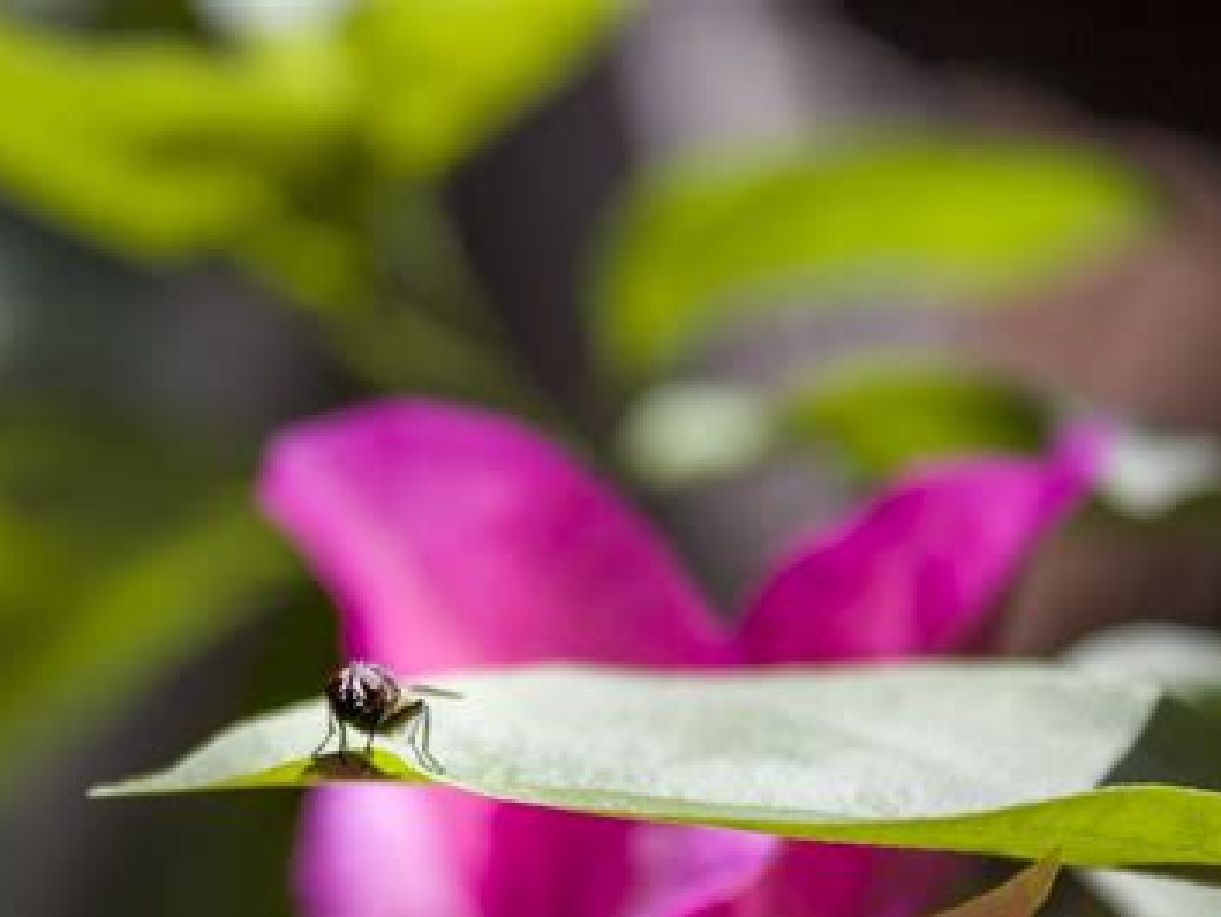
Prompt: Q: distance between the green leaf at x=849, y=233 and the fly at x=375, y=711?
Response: 0.153 metres.

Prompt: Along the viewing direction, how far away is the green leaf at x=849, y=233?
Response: 0.367 metres.

